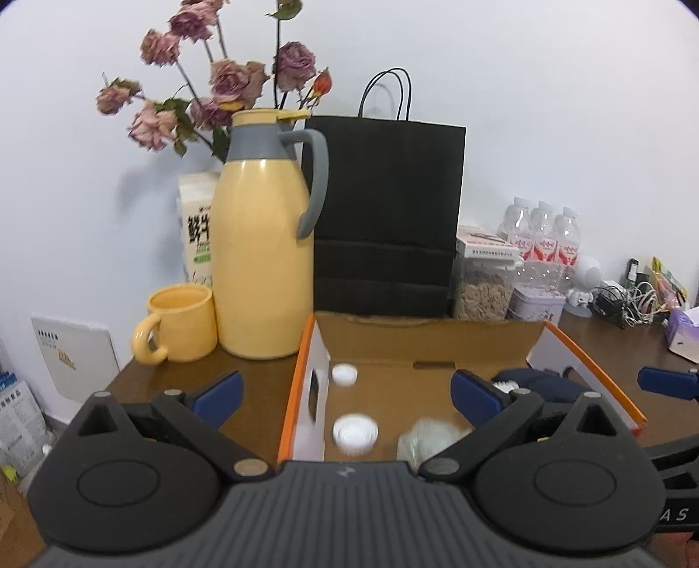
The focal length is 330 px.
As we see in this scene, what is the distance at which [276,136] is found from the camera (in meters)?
0.34

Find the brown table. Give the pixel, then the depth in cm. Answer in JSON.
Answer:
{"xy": [258, 380], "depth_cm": 37.0}

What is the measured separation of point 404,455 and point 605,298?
667mm

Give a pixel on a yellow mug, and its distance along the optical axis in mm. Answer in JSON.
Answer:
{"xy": [181, 323], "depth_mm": 369}

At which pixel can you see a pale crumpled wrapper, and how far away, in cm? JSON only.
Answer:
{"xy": [426, 441], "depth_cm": 22.2}

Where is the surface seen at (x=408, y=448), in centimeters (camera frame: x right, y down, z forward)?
(4.7, 12.0, 22.6)

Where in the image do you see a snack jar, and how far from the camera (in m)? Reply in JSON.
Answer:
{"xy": [482, 288], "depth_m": 0.513}

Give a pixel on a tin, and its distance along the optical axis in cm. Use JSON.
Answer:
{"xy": [535, 303], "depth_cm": 51.2}

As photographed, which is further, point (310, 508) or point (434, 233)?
point (434, 233)

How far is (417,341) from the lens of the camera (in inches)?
15.83

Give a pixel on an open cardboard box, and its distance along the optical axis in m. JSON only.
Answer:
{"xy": [430, 344], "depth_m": 0.404}

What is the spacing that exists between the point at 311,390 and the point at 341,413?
0.06 meters

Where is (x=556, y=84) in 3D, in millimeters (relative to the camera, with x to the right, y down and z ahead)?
(443, -440, 480)

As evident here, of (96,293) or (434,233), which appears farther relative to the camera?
(96,293)

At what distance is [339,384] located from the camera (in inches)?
14.51

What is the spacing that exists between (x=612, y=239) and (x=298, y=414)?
31.82 inches

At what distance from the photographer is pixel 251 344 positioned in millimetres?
401

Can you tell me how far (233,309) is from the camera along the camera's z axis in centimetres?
38.9

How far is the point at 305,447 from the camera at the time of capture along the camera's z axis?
226mm

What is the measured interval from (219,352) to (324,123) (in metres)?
0.37

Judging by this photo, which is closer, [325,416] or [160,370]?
[325,416]

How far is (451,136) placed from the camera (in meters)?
0.44

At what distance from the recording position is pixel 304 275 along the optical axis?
0.41 metres
